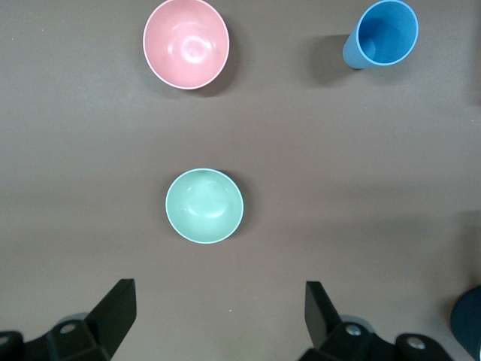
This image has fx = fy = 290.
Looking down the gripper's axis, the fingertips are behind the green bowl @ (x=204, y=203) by 0.38 meters.
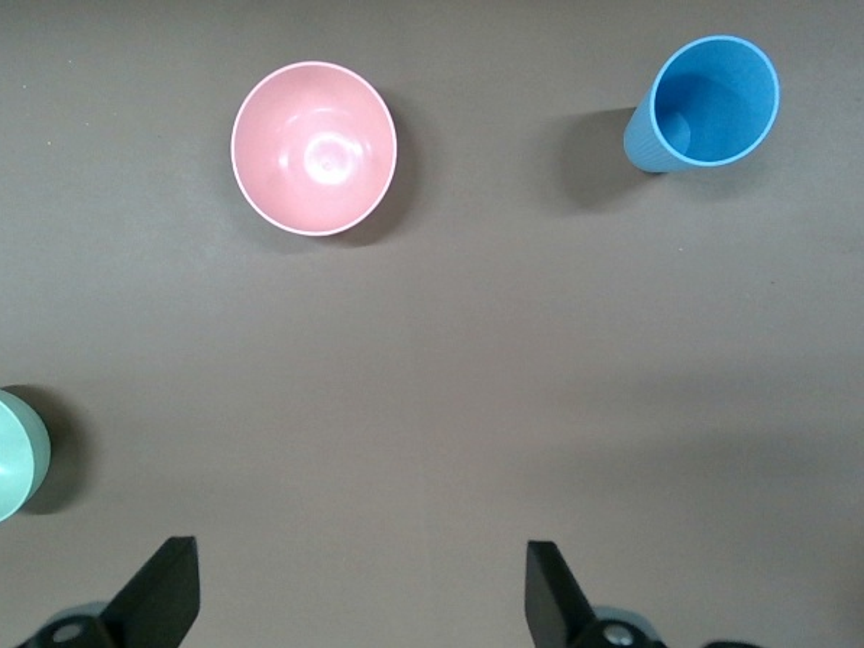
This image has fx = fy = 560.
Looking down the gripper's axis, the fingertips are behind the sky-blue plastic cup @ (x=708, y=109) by 0.29 meters.
